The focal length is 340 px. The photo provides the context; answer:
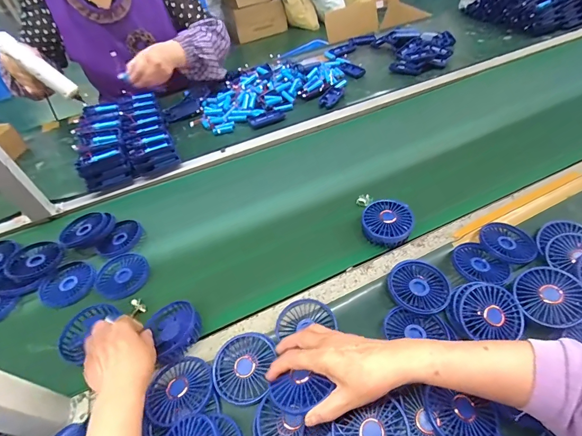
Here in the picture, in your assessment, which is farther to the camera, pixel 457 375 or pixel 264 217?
pixel 264 217

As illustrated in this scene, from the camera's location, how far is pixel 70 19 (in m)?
0.861

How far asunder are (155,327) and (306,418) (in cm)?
27.3

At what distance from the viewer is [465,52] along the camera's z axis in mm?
1052

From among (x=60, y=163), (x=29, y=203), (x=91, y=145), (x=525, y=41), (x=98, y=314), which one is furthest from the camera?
(x=525, y=41)

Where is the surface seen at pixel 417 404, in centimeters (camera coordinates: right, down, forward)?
(15.3, 22.5, 39.7)

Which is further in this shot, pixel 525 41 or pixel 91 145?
pixel 525 41

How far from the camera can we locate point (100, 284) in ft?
1.923

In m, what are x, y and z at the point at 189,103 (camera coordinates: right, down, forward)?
(-0.267, -0.306, 0.918)

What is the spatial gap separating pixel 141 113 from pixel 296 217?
46.2cm

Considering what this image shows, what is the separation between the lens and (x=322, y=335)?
15.62 inches

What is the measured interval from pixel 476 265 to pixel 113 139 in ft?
2.564

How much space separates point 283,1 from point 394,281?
2.659 m

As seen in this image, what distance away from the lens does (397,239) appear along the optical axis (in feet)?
1.808

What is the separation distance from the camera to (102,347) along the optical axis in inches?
16.76

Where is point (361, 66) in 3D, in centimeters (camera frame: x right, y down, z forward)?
(21.1, -44.3, 97.8)

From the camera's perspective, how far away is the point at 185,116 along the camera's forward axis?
909mm

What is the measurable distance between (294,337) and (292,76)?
0.722m

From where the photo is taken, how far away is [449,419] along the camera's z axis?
1.253ft

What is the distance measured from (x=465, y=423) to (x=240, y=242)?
53.8cm

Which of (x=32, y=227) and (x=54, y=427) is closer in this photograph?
(x=54, y=427)

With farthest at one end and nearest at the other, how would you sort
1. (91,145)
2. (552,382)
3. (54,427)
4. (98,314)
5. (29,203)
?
(91,145), (29,203), (98,314), (54,427), (552,382)

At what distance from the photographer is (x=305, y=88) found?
89.9 cm
